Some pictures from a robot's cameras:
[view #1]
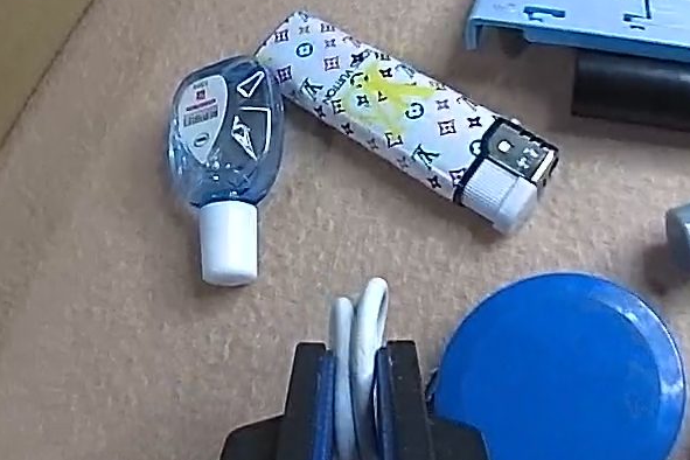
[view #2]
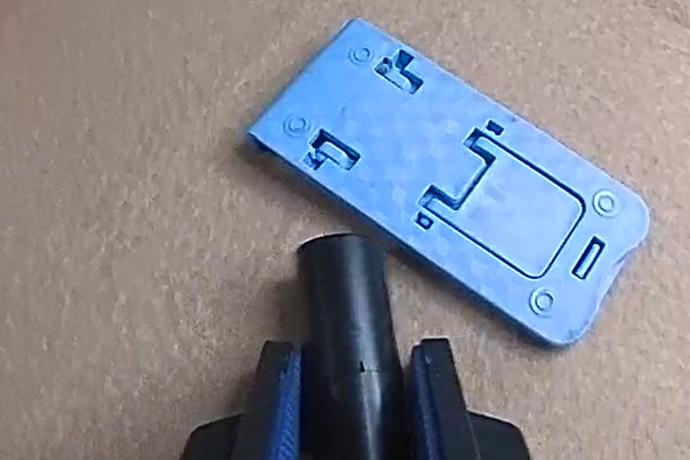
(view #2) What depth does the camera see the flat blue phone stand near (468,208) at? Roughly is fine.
In camera coordinates, the flat blue phone stand near (468,208) has a depth of 5 inches.
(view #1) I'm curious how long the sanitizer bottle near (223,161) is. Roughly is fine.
Along its longest axis, the sanitizer bottle near (223,161) measures 2 inches.
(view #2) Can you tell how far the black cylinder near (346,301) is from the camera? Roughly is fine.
By my estimate, the black cylinder near (346,301) is 5 inches from the camera.
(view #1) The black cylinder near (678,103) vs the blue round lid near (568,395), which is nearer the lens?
In the depth comparison of the black cylinder near (678,103) and the blue round lid near (568,395), the closer one is the blue round lid.
